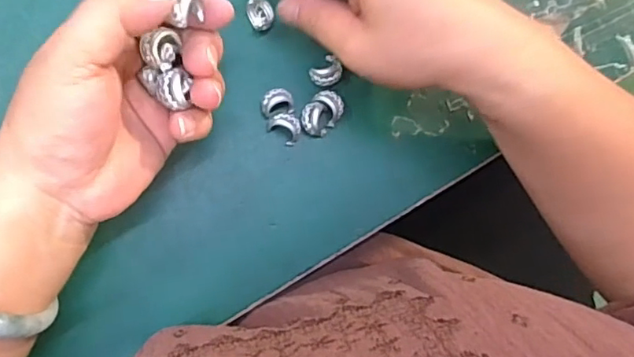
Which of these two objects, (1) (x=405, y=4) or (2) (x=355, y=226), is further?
(2) (x=355, y=226)

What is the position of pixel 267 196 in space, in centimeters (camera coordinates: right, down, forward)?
(-2.8, 1.0, 29.4)

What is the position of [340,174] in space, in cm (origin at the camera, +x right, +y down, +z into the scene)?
(1.3, -0.2, 30.4)

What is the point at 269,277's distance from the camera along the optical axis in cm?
29.0

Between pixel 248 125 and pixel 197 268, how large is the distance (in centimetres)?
8.2

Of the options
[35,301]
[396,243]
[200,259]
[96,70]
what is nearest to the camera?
[96,70]

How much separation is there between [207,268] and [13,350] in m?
0.099

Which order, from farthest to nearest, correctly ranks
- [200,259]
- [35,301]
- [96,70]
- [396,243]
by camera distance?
[396,243] → [200,259] → [35,301] → [96,70]

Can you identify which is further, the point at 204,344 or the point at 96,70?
the point at 204,344

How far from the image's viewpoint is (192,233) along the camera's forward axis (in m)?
0.285

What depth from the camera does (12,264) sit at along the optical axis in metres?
0.203

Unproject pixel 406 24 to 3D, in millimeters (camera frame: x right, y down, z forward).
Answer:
(37, -65, 232)

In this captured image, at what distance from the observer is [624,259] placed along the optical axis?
0.284 metres

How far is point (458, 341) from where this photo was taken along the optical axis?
201 millimetres

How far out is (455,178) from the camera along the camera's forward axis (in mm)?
317

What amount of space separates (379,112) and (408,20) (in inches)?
3.40

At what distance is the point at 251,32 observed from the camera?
0.981 feet

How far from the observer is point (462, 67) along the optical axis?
0.237m

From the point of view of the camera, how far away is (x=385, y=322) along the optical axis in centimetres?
22.0

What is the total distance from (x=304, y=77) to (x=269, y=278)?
113 mm

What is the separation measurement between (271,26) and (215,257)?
0.431 feet

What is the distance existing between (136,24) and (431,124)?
179 mm

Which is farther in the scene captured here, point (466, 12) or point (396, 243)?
point (396, 243)
